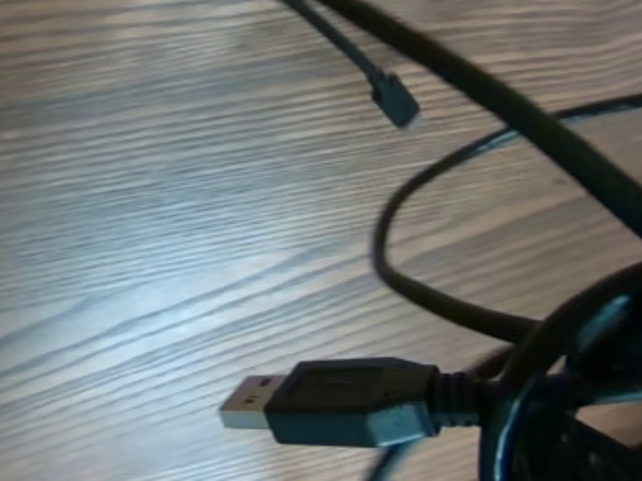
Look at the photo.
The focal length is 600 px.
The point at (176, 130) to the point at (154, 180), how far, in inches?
The distance is about 0.9 in.
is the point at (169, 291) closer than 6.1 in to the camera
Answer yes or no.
no
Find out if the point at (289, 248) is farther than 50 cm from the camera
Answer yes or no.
no
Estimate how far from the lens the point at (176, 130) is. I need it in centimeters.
The depth is 23.6 cm.
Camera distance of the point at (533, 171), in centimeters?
Estimated at 30.2 cm.
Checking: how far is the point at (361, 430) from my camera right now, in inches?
I'd say 4.9 in.
